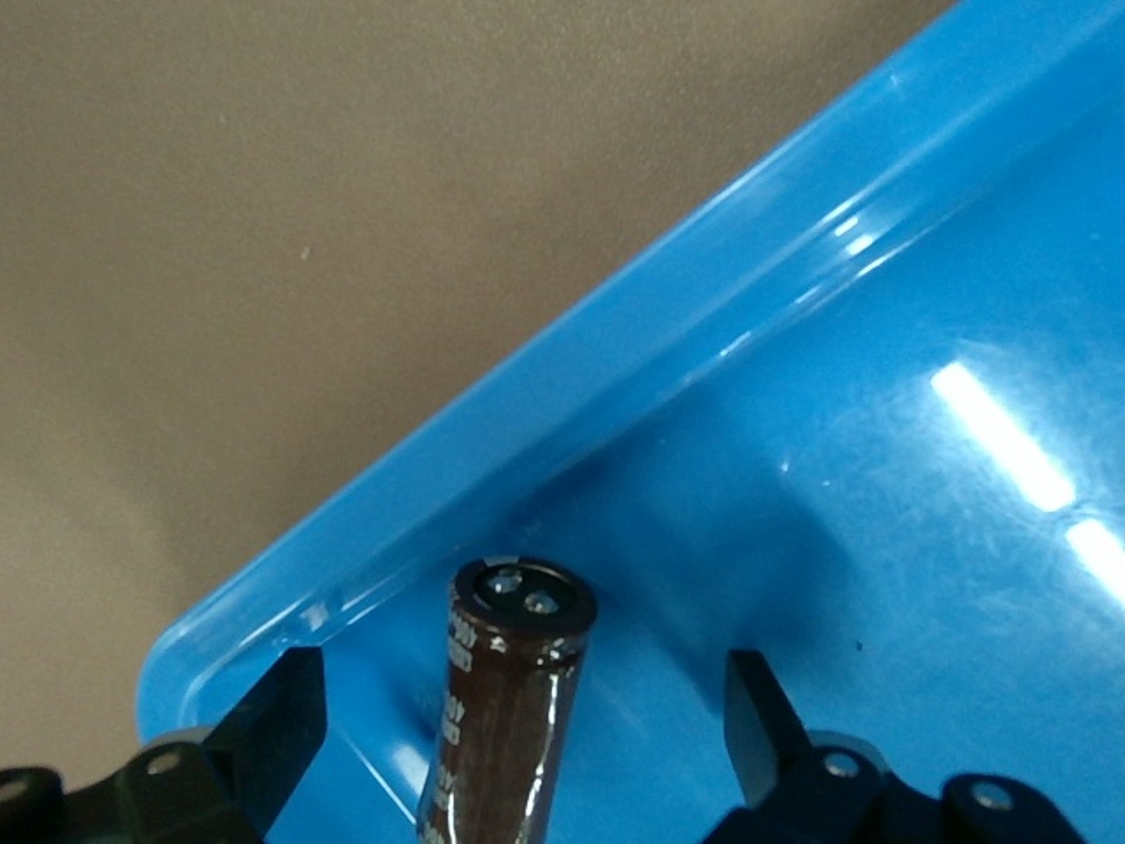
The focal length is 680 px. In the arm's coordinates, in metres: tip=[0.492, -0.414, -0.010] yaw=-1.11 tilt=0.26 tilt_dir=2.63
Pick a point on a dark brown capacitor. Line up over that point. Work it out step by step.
Dark brown capacitor: at (508, 721)
Where the gripper would land: (525, 687)
Gap right in the picture ≈ 0.006 m, ignoring height (the point only appears left of the landing spot because of the viewpoint)
Gap up in the picture ≈ 0.014 m, ignoring height (the point only appears below the landing spot because of the viewpoint)
Picture right, in the arm's axes = (cos(yaw), sin(yaw)) = (cos(-1.11), sin(-1.11)) = (0.445, -0.896)
Picture up, in the arm's axes = (-sin(yaw), cos(yaw)) = (0.896, 0.445)
Move = gap right × picture right + gap up × picture up = 0.006 × (0.445, -0.896) + 0.014 × (0.896, 0.445) = (0.015, 0.001) m
New position = tip + move = (0.492, -0.414) + (0.015, 0.001) = (0.507, -0.413) m
Distance to move = √(0.015² + 0.001²) = 0.015 m
Lined up to begin with (within 0.02 m)? 0.015 < 0.02, so yes
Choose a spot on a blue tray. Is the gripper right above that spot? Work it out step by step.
Blue tray: at (705, 336)
Where the gripper would land: (525, 687)
Gap right in the picture ≈ 0.041 m
Gap up in the picture ≈ 0.088 m
Picture right, in the arm's axes = (cos(yaw), sin(yaw)) = (cos(-1.11), sin(-1.11)) = (0.445, -0.896)
Picture up, in the arm's axes = (-sin(yaw), cos(yaw)) = (0.896, 0.445)
Move = gap right × picture right + gap up × picture up = 0.041 × (0.445, -0.896) + 0.088 × (0.896, 0.445) = (0.097, 0.002) m
New position = tip + move = (0.492, -0.414) + (0.097, 0.002) = (0.589, -0.412) m
Distance to move = √(0.097² + 0.002²) = 0.097 m
Lined up (within 0.02 m)? 0.097 ≥ 0.02, so no
